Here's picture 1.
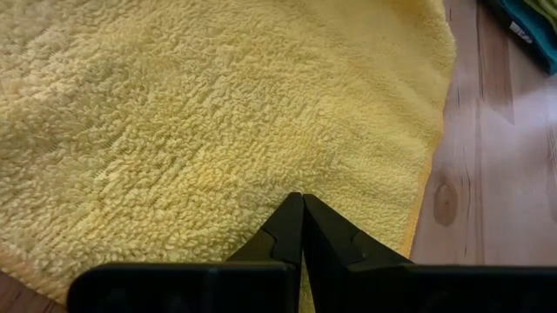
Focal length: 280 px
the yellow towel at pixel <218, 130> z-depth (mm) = 105
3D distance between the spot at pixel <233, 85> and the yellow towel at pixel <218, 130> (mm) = 21
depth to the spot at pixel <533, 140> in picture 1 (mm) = 216
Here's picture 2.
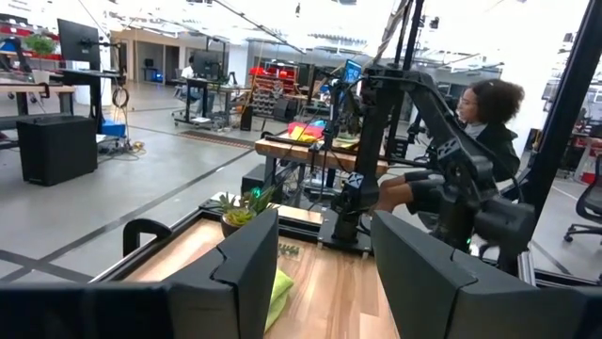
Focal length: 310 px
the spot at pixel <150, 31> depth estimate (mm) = 5347
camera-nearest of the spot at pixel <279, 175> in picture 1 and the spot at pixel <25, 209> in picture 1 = spot at pixel <25, 209> in picture 1
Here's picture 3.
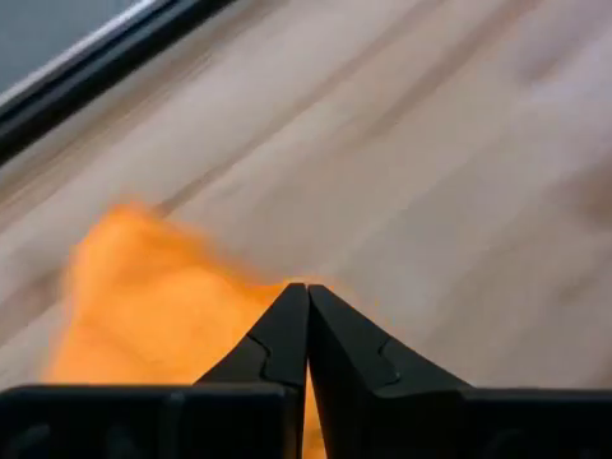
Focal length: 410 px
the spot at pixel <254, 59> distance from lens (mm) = 270
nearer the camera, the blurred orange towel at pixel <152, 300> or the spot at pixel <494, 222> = blurred orange towel at pixel <152, 300>
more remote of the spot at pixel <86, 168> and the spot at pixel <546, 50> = spot at pixel <546, 50>
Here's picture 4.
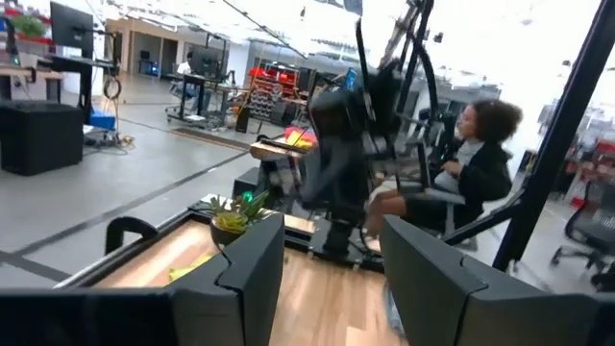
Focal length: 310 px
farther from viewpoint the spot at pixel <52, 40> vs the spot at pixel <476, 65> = spot at pixel <476, 65>
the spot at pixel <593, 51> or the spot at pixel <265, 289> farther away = spot at pixel <593, 51>
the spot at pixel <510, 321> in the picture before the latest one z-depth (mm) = 236
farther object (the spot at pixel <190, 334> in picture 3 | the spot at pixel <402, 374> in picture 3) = spot at pixel <190, 334> in picture 3
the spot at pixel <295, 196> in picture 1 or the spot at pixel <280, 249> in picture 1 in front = spot at pixel <280, 249> in picture 1
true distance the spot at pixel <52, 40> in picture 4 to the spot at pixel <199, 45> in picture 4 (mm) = 2187
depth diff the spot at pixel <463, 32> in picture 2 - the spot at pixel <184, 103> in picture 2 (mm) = -1620
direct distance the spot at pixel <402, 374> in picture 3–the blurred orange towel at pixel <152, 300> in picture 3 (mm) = 168
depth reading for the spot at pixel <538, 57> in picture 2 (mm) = 4226
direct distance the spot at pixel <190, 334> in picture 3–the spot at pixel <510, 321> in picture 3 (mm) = 173
